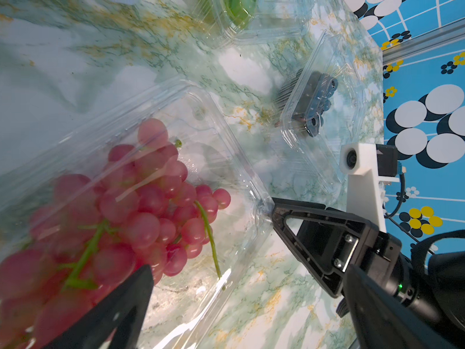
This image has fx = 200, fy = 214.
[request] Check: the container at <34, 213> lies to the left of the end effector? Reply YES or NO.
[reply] YES
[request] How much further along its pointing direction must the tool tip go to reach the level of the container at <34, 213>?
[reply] 3.5 centimetres
